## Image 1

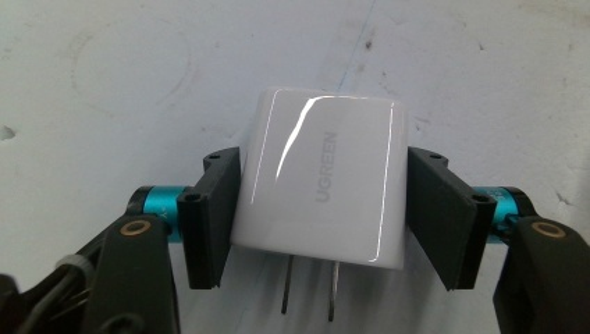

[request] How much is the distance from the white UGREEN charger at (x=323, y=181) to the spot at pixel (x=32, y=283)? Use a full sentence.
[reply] The actual distance between the white UGREEN charger at (x=323, y=181) and the spot at pixel (x=32, y=283) is close to 10.4 cm.
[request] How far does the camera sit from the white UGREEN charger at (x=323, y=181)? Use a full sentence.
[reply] The white UGREEN charger at (x=323, y=181) has a depth from the camera of 7.5 cm.
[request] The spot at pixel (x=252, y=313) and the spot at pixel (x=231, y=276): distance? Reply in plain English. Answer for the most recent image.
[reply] Straight-line distance, the spot at pixel (x=252, y=313) to the spot at pixel (x=231, y=276): 1.4 cm.
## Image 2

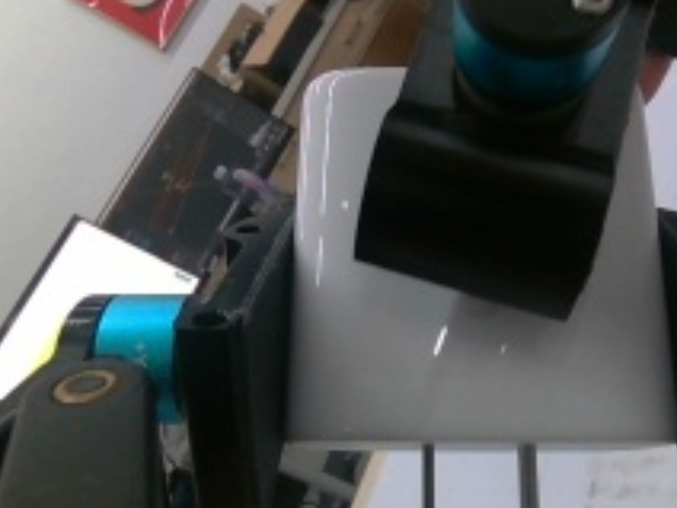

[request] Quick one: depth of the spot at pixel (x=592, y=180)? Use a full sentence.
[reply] The estimated depth of the spot at pixel (x=592, y=180) from the camera is 7.5 cm.
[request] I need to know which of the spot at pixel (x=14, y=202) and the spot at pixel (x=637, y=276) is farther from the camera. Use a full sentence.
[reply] Out of the spot at pixel (x=14, y=202) and the spot at pixel (x=637, y=276), the one further from the camera is the spot at pixel (x=14, y=202).
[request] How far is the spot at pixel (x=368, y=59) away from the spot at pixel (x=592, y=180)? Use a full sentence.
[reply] As the crow flies, the spot at pixel (x=368, y=59) to the spot at pixel (x=592, y=180) is 280.9 cm.
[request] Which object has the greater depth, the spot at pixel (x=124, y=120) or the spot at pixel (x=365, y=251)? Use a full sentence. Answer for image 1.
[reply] Between the spot at pixel (x=124, y=120) and the spot at pixel (x=365, y=251), the object deeper in the scene is the spot at pixel (x=124, y=120).
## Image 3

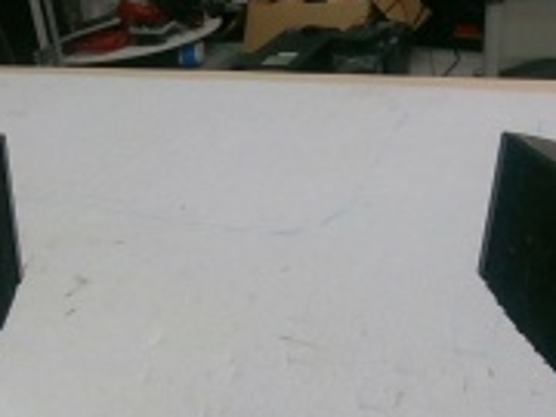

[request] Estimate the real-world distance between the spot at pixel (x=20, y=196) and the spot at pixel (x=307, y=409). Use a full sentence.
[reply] The distance separating the spot at pixel (x=20, y=196) and the spot at pixel (x=307, y=409) is roughly 21.7 cm.
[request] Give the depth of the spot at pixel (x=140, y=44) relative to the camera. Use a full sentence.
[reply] Relative to the camera, the spot at pixel (x=140, y=44) sits at a depth of 295.9 cm.
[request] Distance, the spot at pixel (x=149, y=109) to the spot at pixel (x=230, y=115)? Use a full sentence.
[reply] The 3D distance between the spot at pixel (x=149, y=109) and the spot at pixel (x=230, y=115) comes to 6.4 cm.
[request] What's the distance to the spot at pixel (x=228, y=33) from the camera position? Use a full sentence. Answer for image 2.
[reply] From the lens, the spot at pixel (x=228, y=33) is about 299.6 cm away.
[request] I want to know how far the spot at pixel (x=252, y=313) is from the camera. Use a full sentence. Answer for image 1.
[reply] In camera coordinates, the spot at pixel (x=252, y=313) has a depth of 9.6 cm.
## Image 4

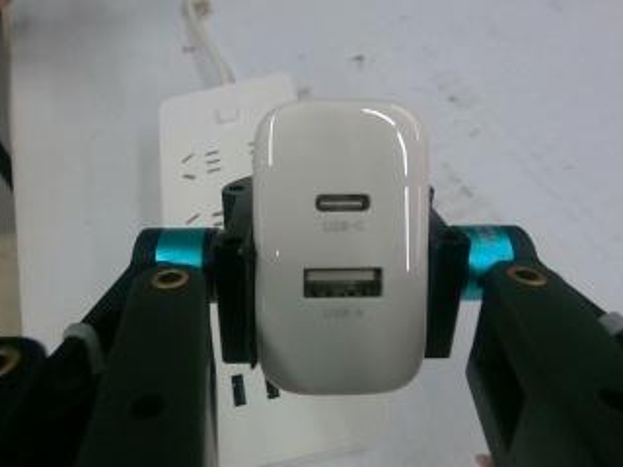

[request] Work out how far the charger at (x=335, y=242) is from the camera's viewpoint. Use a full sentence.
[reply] Looking through the camera, the charger at (x=335, y=242) is about 8.8 cm away.
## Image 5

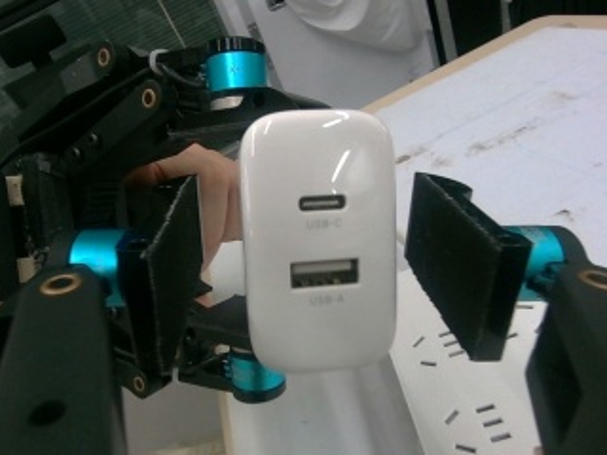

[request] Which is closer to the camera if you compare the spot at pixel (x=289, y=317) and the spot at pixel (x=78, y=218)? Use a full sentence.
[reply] For the spot at pixel (x=289, y=317) versus the spot at pixel (x=78, y=218), closer to the camera is the spot at pixel (x=289, y=317).
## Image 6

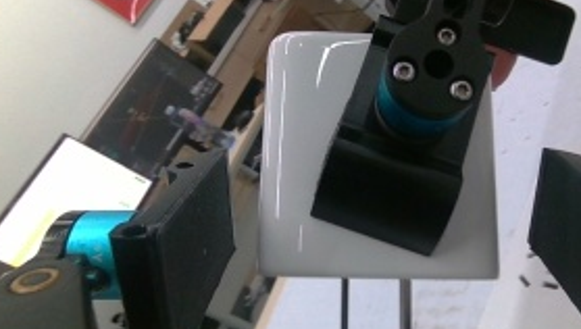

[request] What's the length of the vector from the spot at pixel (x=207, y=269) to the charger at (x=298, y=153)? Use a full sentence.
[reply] The real-world distance between the spot at pixel (x=207, y=269) and the charger at (x=298, y=153) is approximately 2.9 cm.
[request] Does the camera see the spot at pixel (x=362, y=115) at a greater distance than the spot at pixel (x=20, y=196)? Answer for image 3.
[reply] yes
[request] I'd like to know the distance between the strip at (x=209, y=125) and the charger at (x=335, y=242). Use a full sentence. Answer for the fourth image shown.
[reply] Between the strip at (x=209, y=125) and the charger at (x=335, y=242), the distance is 18.5 cm.
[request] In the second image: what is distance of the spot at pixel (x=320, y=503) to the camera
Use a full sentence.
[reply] The z-distance from the camera to the spot at pixel (x=320, y=503) is 251.1 cm.
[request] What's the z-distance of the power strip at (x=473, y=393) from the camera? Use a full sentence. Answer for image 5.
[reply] The depth of the power strip at (x=473, y=393) is 18.5 cm.
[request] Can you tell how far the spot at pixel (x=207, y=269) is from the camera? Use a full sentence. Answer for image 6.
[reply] Along the camera's viewing axis, the spot at pixel (x=207, y=269) is 9.0 cm out.
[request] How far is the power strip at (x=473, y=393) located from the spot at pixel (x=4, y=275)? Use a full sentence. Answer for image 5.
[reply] A string stretched from the power strip at (x=473, y=393) to the spot at pixel (x=4, y=275) would measure 18.9 cm.
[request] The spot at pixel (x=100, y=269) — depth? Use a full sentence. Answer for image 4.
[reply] As far as I can tell, the spot at pixel (x=100, y=269) is 24.0 cm from the camera.
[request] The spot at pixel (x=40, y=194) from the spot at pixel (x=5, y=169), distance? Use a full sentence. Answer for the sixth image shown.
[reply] As the crow flies, the spot at pixel (x=40, y=194) to the spot at pixel (x=5, y=169) is 114.8 cm.
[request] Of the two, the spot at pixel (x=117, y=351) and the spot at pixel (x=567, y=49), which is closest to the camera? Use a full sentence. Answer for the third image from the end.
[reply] Between the spot at pixel (x=117, y=351) and the spot at pixel (x=567, y=49), the lens is nearest to the spot at pixel (x=117, y=351).
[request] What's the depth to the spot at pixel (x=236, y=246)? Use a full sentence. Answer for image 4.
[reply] The camera sees the spot at pixel (x=236, y=246) at a depth of 8.5 cm.
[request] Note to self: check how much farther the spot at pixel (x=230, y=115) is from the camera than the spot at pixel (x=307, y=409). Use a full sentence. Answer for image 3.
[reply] The offset in depth of the spot at pixel (x=230, y=115) relative to the spot at pixel (x=307, y=409) is 22.7 cm.
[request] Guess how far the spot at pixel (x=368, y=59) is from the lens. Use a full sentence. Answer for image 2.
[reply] The camera sees the spot at pixel (x=368, y=59) at a depth of 277.4 cm.
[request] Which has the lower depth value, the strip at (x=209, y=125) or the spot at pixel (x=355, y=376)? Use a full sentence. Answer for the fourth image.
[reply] Between the strip at (x=209, y=125) and the spot at pixel (x=355, y=376), the lens is nearest to the spot at pixel (x=355, y=376).
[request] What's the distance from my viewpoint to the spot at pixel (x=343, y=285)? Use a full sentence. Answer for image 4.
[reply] The spot at pixel (x=343, y=285) sits 8.9 cm from the camera.
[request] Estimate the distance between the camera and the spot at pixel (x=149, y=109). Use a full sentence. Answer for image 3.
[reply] The distance between the lens and the spot at pixel (x=149, y=109) is 45.4 cm.
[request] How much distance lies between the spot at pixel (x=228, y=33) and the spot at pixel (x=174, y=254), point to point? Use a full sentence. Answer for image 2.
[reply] distance from the spot at pixel (x=228, y=33) to the spot at pixel (x=174, y=254) is roughly 144.9 cm
